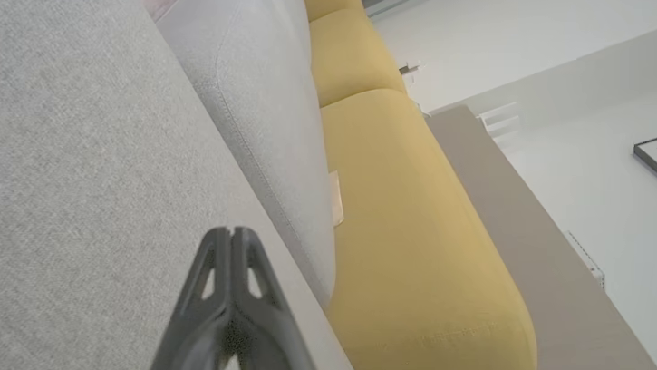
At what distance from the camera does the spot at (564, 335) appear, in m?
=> 1.117 m
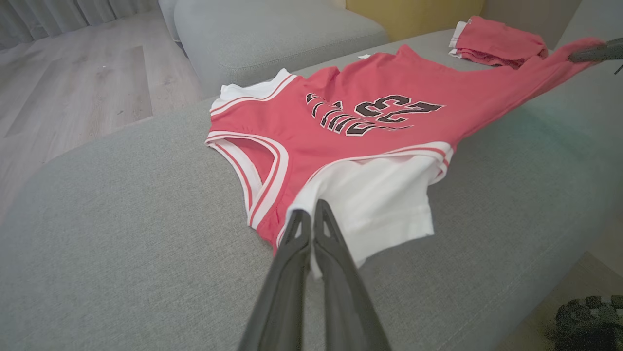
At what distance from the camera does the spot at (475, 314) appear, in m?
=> 0.193 m
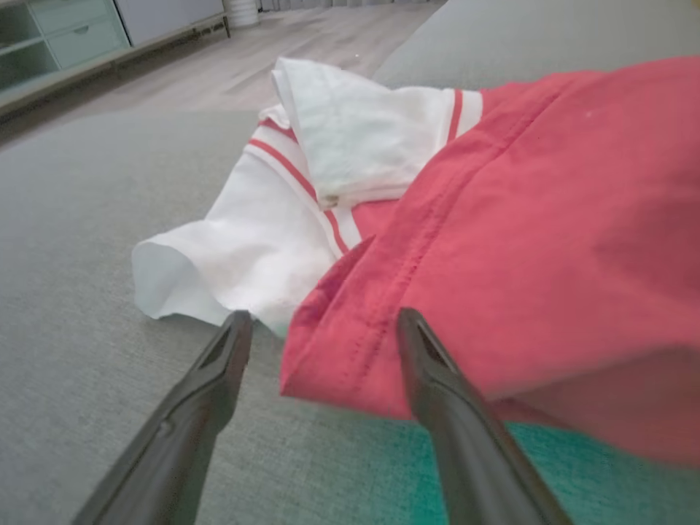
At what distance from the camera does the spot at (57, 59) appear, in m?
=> 1.643 m
